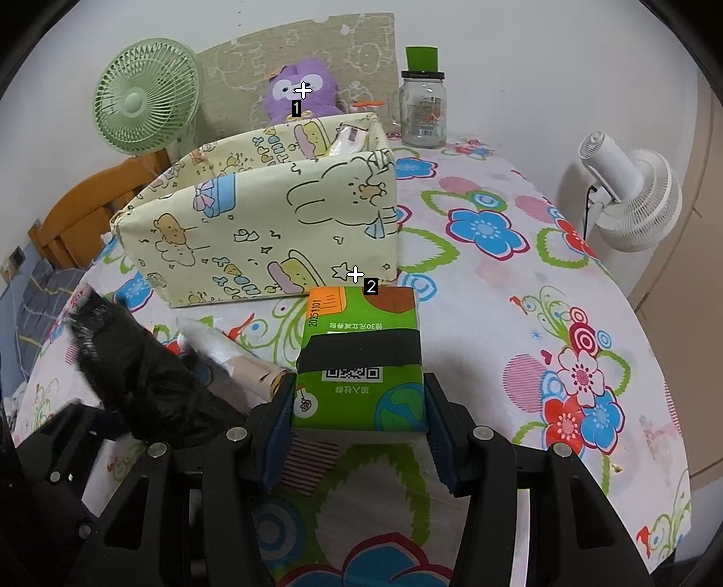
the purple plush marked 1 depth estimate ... 35.7 centimetres
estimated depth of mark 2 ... 17.5 centimetres
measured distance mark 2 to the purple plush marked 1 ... 40.3 centimetres
